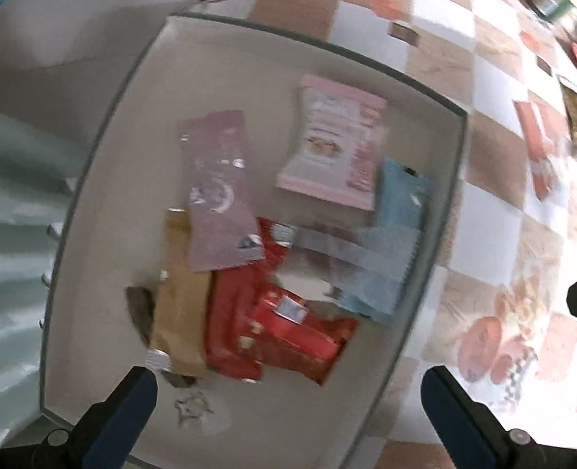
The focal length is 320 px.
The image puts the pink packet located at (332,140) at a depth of 182 mm.
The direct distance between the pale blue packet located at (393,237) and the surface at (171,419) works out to 187 mm.
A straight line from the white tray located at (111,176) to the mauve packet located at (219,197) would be 82 mm long.
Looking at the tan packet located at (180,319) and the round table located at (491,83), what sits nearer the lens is the tan packet.
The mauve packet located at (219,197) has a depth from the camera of 181 mm.
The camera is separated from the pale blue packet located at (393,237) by 171 mm.
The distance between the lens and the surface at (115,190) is 191 mm.
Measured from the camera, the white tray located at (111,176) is 188 mm away.
